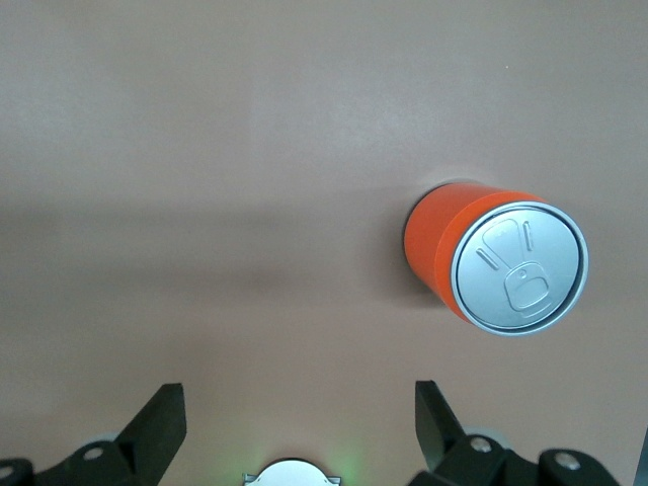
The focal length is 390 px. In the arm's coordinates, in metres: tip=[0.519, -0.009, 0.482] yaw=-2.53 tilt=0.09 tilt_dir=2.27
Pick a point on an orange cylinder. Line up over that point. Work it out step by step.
Orange cylinder: at (496, 264)
Spot straight below the gripper: (314, 220)
Offset right in the picture ≈ 0.211 m
Offset up in the picture ≈ -0.025 m
Picture right, in the arm's axes = (cos(yaw), sin(yaw)) = (cos(-2.53), sin(-2.53)) = (-0.819, -0.574)
Picture up, in the arm's axes = (-sin(yaw), cos(yaw)) = (0.574, -0.819)
Move = offset right × picture right + offset up × picture up = 0.211 × (-0.819, -0.574) + (-0.025) × (0.574, -0.819) = (-0.187, -0.101) m
New position = tip + move = (0.519, -0.009) + (-0.187, -0.101) = (0.332, -0.110) m
Distance to move = √((-0.187)² + (-0.101)²) = 0.213 m
Already lined up (within 0.02 m)? 0.213 ≥ 0.02, so no
